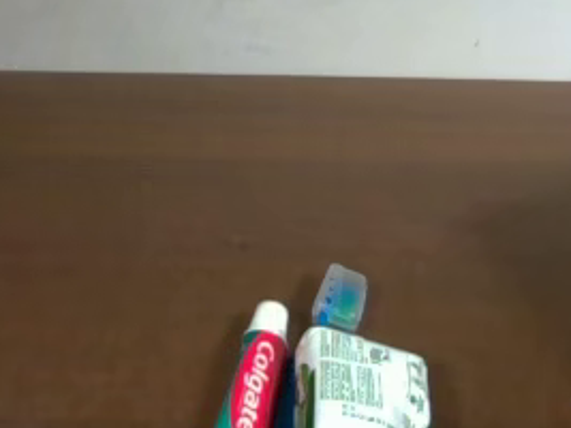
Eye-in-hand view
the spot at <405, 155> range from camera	50.0 cm
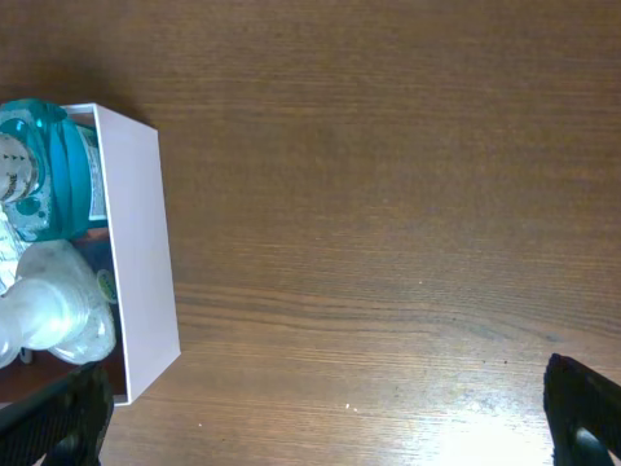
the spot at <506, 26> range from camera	32.8 cm
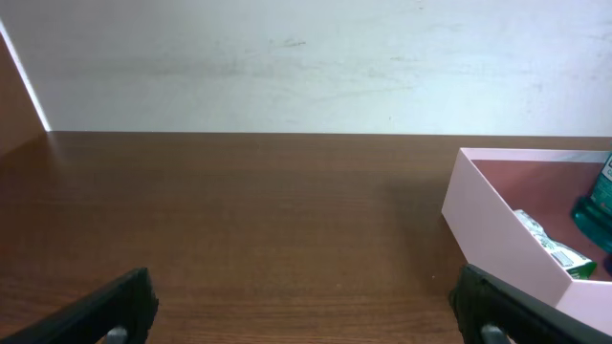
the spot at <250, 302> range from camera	28.4 cm
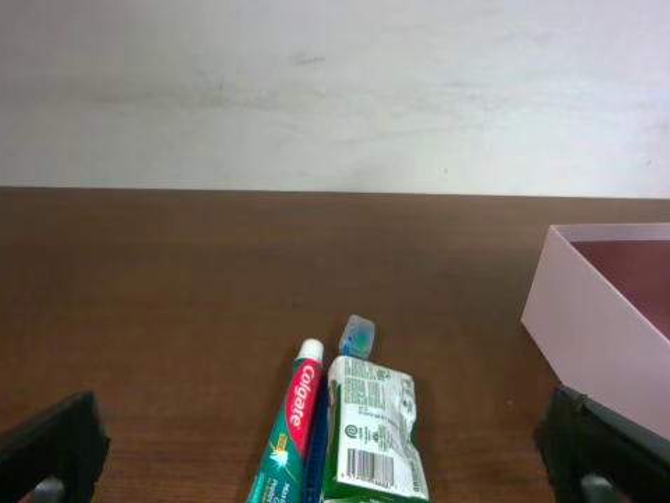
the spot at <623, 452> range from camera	7.0 cm
